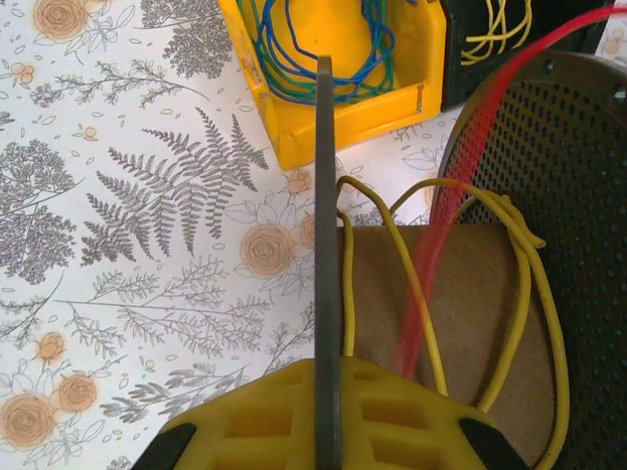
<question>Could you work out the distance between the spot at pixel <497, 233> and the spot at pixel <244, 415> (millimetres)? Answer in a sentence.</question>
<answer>The spot at pixel <497, 233> and the spot at pixel <244, 415> sit about 84 millimetres from each other.</answer>
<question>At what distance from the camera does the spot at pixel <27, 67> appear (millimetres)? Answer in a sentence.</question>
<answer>The distance from the camera to the spot at pixel <27, 67> is 296 millimetres.</answer>
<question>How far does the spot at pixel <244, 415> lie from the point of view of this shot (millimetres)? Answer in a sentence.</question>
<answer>As far as I can tell, the spot at pixel <244, 415> is 73 millimetres from the camera.</answer>
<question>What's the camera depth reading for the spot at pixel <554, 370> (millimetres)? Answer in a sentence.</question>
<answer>The spot at pixel <554, 370> is at a depth of 101 millimetres.</answer>
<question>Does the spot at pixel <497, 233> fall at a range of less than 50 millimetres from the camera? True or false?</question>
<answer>false</answer>
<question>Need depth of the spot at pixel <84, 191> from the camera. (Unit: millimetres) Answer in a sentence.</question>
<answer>As far as I can tell, the spot at pixel <84, 191> is 295 millimetres from the camera.</answer>
